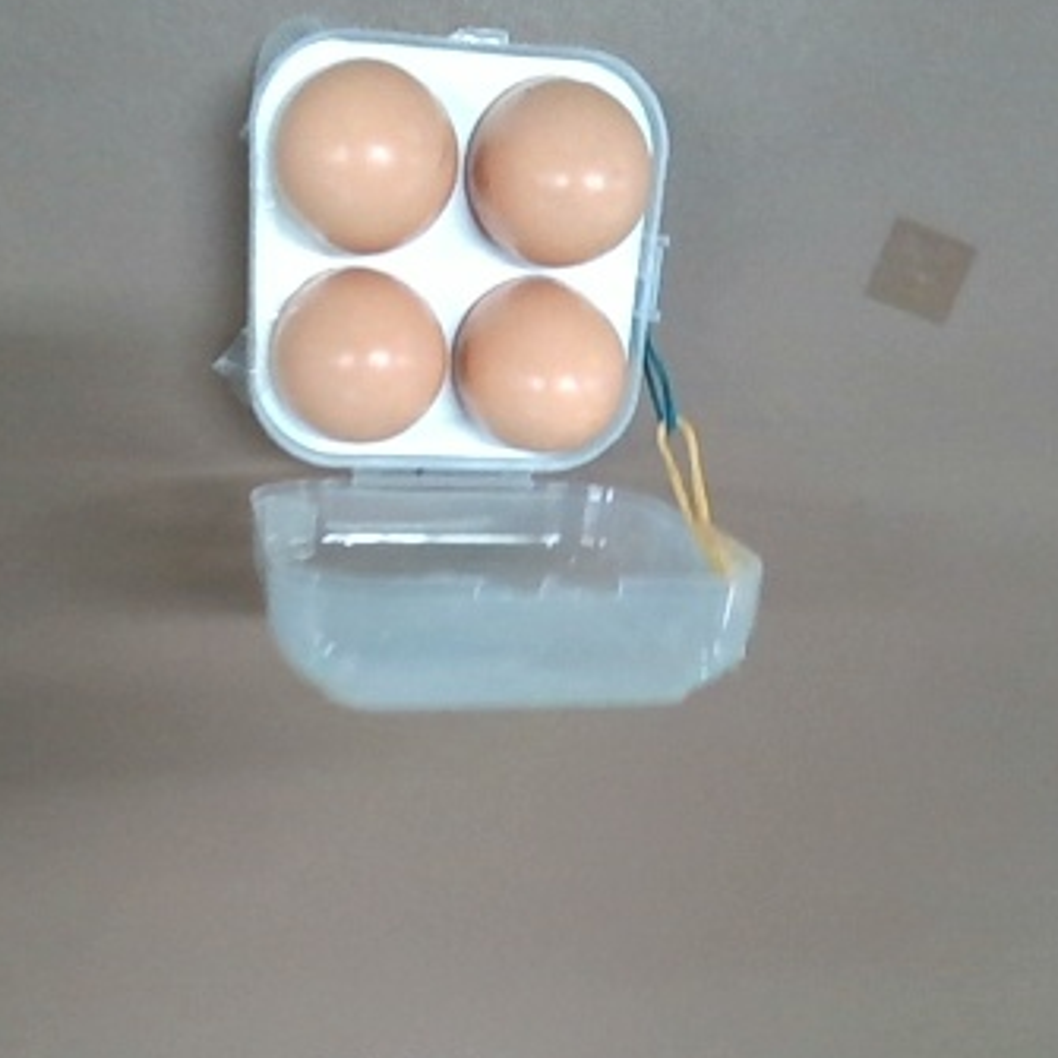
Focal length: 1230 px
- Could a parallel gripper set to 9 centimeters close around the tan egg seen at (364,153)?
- yep
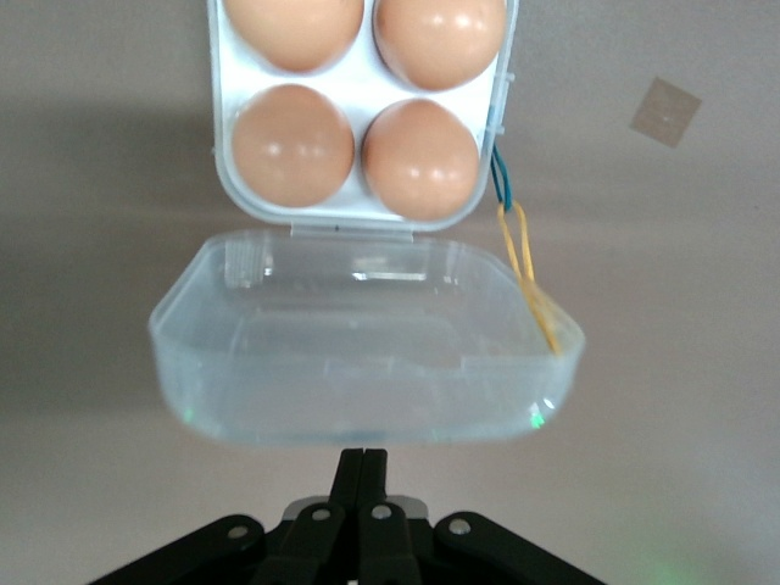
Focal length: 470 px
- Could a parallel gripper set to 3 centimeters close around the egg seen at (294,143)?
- nope
